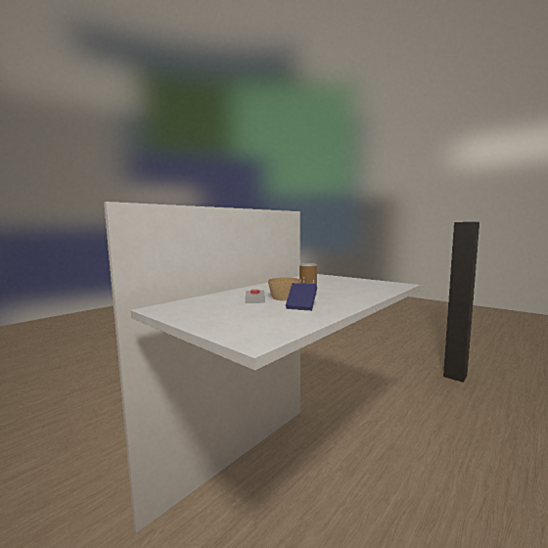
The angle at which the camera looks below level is 8 degrees.
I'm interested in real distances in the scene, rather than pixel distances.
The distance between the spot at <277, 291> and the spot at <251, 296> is 3.8 inches.
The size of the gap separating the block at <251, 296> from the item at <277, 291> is 0.8 inches.
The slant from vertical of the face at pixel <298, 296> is 55 degrees.
